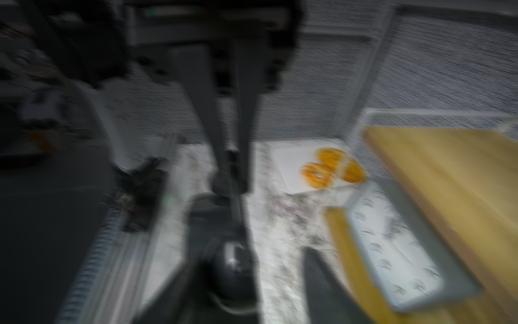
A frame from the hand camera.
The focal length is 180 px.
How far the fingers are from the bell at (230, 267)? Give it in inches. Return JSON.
{"answer_in": 0.5}
